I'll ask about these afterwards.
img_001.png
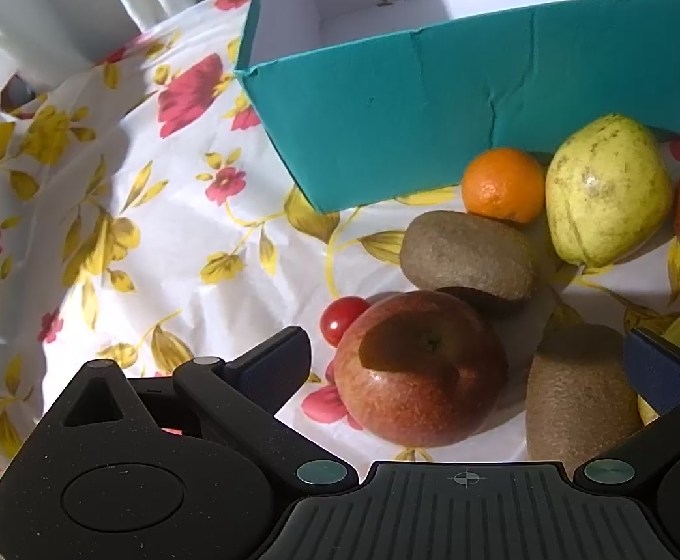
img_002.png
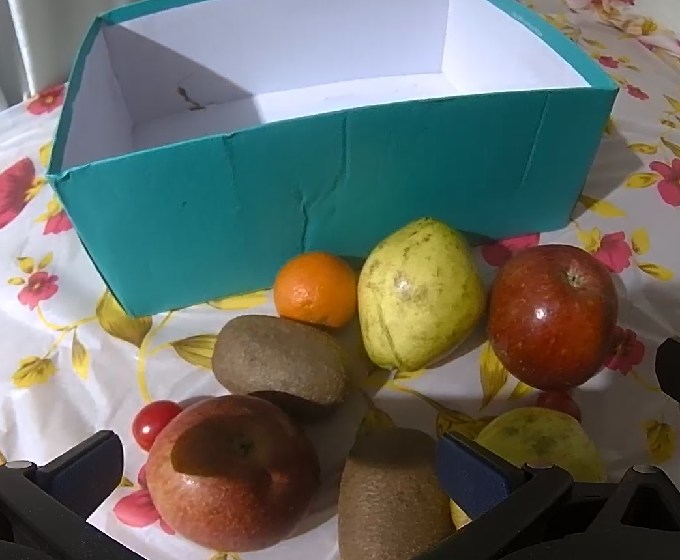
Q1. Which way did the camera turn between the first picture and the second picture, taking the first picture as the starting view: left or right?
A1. Right

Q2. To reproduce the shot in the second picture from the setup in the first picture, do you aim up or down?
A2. Up

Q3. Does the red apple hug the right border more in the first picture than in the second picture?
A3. Yes

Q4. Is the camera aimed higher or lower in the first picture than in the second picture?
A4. Lower

